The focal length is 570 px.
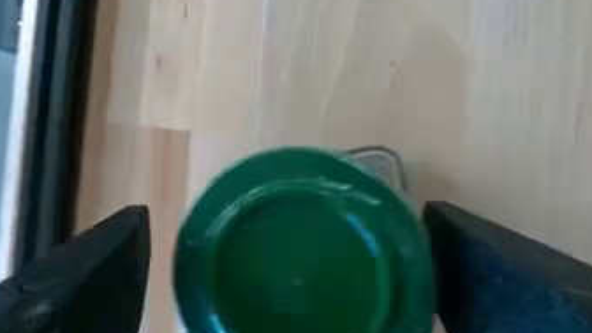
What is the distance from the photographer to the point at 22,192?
258 mm

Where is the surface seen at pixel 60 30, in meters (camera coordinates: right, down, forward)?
(-0.111, -0.064, 0.256)

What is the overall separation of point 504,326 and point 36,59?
0.243 metres

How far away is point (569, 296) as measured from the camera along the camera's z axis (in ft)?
0.233

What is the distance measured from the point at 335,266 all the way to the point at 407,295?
12 mm

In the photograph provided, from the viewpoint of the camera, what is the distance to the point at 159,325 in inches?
10.14

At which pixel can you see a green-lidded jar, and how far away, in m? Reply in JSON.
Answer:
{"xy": [302, 268], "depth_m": 0.093}

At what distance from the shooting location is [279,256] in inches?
3.68

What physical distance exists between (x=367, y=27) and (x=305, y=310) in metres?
0.132

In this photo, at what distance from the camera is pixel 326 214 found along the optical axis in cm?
9.3

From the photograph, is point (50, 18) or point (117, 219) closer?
point (117, 219)

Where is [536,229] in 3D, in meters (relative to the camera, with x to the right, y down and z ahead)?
(0.076, 0.020, 0.191)

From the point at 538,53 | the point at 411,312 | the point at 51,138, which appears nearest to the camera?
the point at 411,312

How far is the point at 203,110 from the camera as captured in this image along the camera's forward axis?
0.254 metres

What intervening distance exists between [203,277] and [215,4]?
0.607ft

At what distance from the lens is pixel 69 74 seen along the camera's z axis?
0.846ft

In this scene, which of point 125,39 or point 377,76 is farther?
point 125,39

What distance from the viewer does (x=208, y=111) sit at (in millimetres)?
253
